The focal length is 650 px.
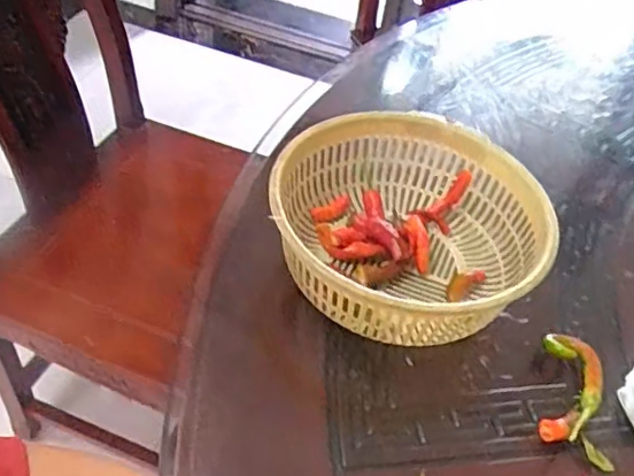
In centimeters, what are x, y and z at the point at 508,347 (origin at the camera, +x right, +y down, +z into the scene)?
(13.8, 7.9, 47.5)

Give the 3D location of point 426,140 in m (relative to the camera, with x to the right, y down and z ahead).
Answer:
(0.088, -0.078, 0.529)

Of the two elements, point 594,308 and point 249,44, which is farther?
point 249,44

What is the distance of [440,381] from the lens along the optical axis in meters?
0.447

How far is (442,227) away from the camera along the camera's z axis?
1.759 feet

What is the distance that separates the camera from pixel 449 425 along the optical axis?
427 millimetres

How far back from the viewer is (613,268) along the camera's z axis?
540 mm

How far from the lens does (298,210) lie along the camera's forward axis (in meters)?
0.511

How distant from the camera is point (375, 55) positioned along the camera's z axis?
0.749 meters

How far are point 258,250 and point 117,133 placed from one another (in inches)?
28.12

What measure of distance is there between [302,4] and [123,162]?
1746 mm

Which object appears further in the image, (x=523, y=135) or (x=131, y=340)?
(x=131, y=340)

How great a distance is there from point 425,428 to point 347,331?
3.18 inches

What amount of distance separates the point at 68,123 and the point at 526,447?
2.795ft

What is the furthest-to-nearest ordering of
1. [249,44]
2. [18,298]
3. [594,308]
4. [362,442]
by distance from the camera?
[249,44] > [18,298] > [594,308] > [362,442]

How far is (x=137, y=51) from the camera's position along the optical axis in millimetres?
2109

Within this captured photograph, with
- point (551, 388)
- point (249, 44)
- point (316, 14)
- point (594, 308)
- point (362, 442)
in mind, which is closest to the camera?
point (362, 442)

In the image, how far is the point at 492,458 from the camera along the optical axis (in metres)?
0.410

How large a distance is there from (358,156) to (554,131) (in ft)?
0.808

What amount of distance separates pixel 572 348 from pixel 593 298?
0.078 m

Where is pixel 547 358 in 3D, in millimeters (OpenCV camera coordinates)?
(166, 86, 476)

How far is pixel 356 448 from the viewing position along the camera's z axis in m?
0.409

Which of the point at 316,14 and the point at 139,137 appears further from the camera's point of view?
the point at 316,14
